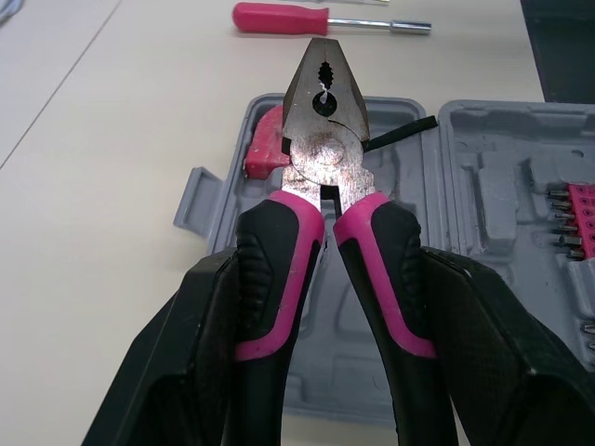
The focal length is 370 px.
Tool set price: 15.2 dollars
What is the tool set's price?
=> 15.2 dollars
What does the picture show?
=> A pair of pliers with pink and black handles is seen between black gripper fingers, above an open grey tool case on a pale table.
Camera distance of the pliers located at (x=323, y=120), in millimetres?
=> 111 mm
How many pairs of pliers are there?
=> There is one pair of pliers.
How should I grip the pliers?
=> Hold them by the padded handles and keep clear of the metal jaws.
